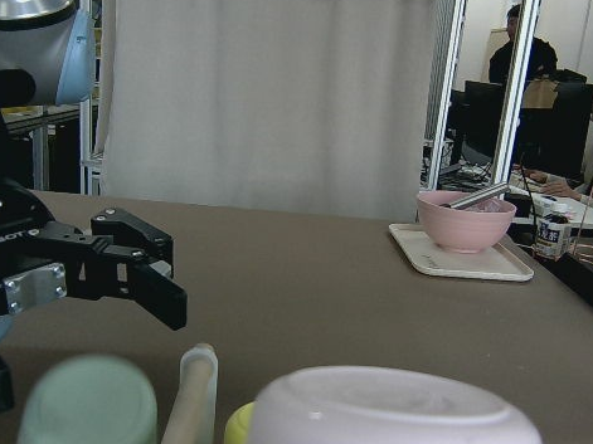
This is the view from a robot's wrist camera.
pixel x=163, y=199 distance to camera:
196.1 cm
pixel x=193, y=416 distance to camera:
26.6 cm
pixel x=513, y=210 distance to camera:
114.2 cm
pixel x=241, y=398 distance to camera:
59.9 cm
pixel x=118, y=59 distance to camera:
188.2 cm
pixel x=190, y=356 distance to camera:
31.2 cm
